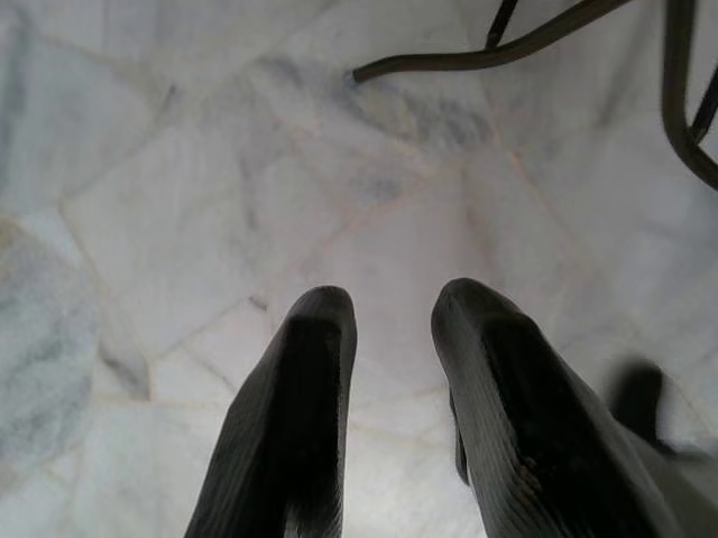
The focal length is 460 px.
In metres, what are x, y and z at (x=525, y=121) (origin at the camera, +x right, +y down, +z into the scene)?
(0.243, -0.217, 0.682)

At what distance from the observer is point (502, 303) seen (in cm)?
8.3

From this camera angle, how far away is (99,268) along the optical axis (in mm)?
752

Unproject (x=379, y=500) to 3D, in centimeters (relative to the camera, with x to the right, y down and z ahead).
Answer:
(2.4, 33.2, 64.7)

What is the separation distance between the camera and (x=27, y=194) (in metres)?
0.81

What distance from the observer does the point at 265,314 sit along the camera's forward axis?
0.70m

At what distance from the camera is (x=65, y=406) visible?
0.73 m

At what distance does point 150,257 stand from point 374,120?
0.42 meters

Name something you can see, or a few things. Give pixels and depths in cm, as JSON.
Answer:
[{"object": "pale floor", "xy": [336, 168], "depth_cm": 71.0}]

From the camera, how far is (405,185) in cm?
69.3

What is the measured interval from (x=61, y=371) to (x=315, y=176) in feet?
1.70

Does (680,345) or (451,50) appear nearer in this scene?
(680,345)

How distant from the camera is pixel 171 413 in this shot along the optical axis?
27.54 inches

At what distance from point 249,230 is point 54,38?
0.55 meters

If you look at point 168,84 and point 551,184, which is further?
point 168,84

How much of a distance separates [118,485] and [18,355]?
0.27 meters

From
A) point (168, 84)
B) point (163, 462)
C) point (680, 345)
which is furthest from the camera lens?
point (168, 84)

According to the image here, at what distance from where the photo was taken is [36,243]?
0.78m
